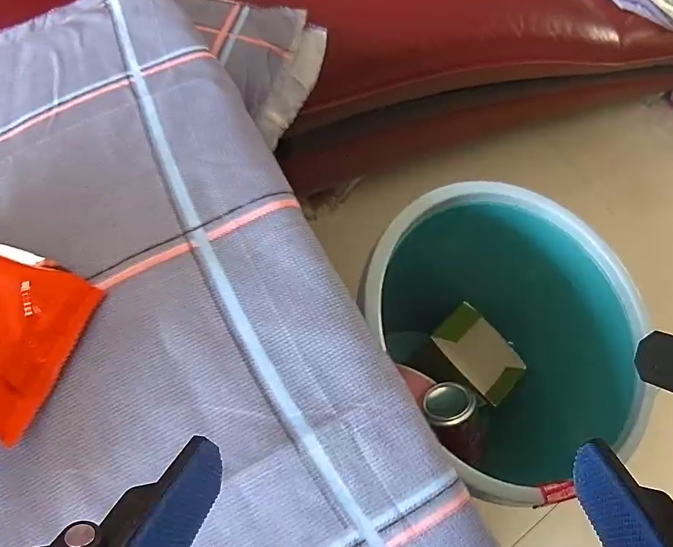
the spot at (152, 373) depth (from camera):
7.0 inches
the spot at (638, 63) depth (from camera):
30.2 inches
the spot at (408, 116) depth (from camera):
24.2 inches
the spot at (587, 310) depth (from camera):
13.6 inches
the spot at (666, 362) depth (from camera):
4.7 inches
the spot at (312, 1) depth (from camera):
18.4 inches
